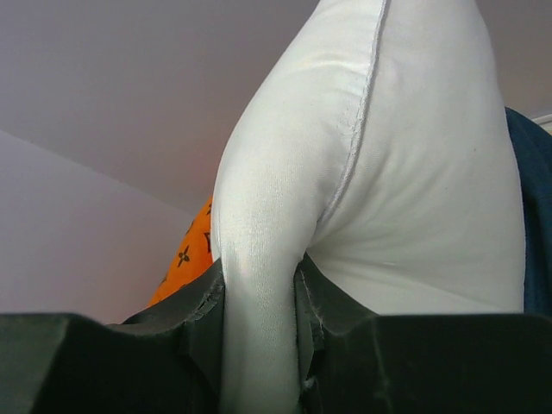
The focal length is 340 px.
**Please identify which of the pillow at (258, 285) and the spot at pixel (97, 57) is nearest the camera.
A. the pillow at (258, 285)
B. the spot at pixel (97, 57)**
A

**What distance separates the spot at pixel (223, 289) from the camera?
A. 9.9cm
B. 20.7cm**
A

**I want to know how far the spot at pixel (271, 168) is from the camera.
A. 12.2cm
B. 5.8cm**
A

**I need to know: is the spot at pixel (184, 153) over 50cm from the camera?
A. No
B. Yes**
B

